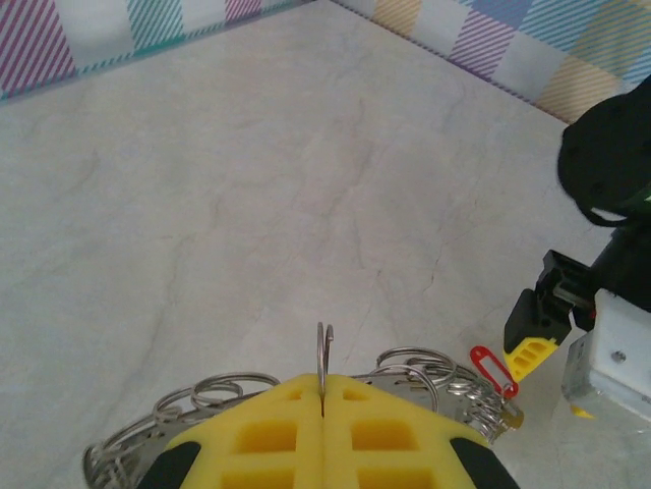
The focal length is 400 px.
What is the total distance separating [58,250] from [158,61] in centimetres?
32.1

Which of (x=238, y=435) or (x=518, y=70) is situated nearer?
(x=238, y=435)

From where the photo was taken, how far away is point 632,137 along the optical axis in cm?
18.9

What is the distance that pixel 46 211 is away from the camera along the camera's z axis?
35.7 cm

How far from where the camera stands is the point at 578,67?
0.634 m

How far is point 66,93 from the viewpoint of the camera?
1.507 ft

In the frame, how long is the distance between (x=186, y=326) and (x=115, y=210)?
0.462 feet

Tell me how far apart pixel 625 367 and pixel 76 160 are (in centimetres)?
47.2

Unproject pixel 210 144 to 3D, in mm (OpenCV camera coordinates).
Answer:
(-125, -115, 453)

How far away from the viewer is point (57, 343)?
289 mm

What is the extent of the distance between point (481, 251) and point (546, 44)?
440 mm

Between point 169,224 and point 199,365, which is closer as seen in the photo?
point 199,365

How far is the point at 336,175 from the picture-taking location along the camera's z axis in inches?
18.07

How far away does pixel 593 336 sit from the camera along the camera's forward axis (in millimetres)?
215

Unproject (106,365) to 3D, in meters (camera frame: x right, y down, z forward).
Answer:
(-0.154, 0.086, 0.286)

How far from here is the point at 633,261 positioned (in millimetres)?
239

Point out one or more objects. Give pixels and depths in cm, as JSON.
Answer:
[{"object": "red tag", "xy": [492, 369], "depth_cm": 34.2}]

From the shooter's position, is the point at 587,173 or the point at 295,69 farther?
the point at 295,69
